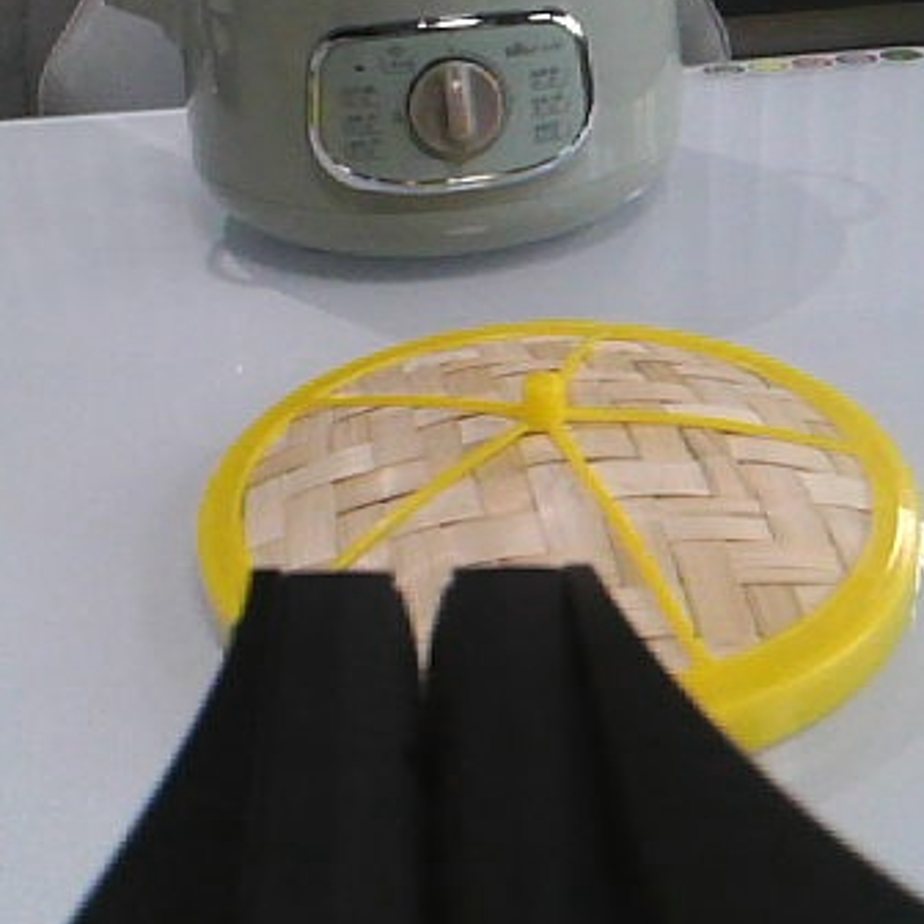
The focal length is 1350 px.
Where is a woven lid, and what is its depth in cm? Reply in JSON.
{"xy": [738, 501], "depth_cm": 39.2}
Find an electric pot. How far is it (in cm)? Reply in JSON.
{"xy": [427, 34], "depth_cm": 55.6}
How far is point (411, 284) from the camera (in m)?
0.619
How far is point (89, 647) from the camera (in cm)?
40.4
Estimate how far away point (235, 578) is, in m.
0.394
